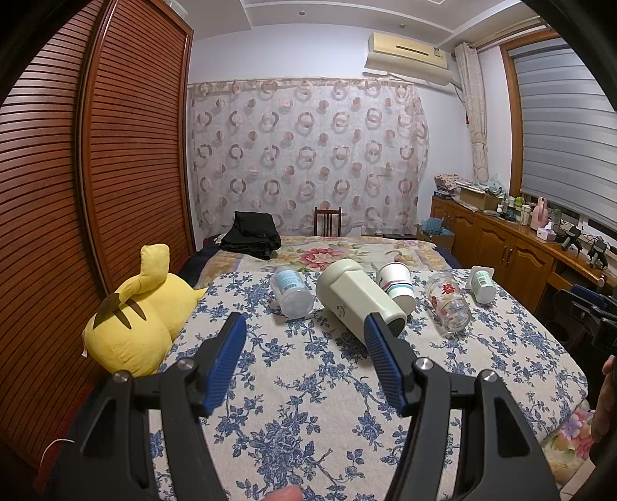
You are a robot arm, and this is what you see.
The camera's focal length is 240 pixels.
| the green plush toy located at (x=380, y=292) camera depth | Green plush toy not visible |
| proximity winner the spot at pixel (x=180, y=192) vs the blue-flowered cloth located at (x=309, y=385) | The blue-flowered cloth located at (x=309, y=385) |
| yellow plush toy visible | Yes |
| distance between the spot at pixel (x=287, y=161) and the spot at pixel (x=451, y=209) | 154.7 centimetres |
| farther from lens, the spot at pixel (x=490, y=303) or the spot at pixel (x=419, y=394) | The spot at pixel (x=490, y=303) |
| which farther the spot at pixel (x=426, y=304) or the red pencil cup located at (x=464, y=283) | Red pencil cup not found |
